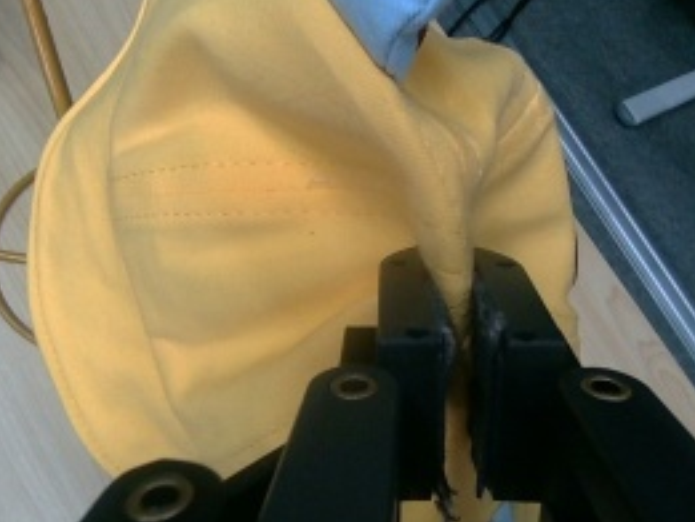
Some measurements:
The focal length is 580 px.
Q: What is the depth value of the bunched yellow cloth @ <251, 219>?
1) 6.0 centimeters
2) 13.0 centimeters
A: 2
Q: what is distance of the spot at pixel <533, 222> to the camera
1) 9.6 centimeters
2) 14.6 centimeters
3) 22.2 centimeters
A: 2
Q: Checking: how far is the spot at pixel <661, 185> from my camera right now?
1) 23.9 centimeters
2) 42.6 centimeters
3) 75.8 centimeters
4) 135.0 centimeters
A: 4
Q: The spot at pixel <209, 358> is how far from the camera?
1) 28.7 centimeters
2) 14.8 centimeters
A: 2
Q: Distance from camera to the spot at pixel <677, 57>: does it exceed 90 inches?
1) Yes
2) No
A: 2
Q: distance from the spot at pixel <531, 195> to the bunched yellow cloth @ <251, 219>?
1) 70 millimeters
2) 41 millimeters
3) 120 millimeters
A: 1
